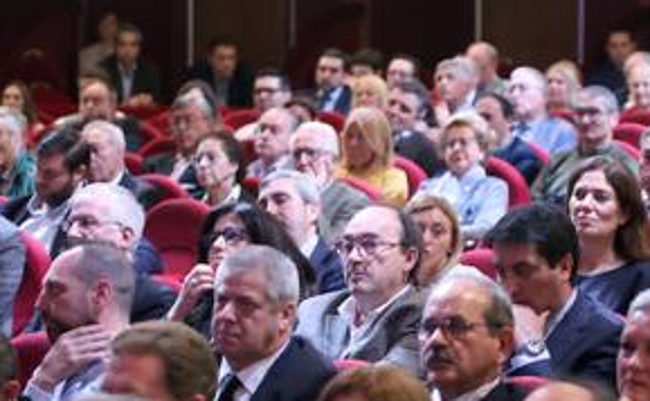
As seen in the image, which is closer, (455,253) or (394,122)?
(455,253)

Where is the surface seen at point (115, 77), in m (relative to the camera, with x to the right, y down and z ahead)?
(-1.24, -0.73, 14.42)

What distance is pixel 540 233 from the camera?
570 centimetres

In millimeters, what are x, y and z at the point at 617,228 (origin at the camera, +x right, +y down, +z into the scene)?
(799, 76, 6571)

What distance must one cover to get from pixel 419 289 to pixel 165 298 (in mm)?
767

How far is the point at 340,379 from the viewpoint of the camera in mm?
4167

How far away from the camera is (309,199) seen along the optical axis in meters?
7.34

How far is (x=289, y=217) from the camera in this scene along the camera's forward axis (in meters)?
7.21

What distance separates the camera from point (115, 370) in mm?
4515

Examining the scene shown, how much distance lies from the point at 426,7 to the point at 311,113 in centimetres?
588

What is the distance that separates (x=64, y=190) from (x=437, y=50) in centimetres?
879

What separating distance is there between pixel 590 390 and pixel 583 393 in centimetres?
3

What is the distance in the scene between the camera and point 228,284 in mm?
5294

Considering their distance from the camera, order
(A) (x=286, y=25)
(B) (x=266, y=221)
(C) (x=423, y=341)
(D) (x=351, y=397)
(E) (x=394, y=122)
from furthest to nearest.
(A) (x=286, y=25) > (E) (x=394, y=122) > (B) (x=266, y=221) > (C) (x=423, y=341) > (D) (x=351, y=397)

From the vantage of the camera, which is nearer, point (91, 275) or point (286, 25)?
point (91, 275)

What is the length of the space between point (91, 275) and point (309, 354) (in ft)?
2.23

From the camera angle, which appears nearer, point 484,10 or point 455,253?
point 455,253

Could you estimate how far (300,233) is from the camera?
7.25m

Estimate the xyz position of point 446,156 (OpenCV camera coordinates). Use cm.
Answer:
(45, -16, 897)

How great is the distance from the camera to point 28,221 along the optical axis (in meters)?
8.26

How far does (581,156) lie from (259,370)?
14.1 feet

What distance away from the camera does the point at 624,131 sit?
10320mm

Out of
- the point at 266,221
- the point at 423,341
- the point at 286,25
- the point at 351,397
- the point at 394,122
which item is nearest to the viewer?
the point at 351,397
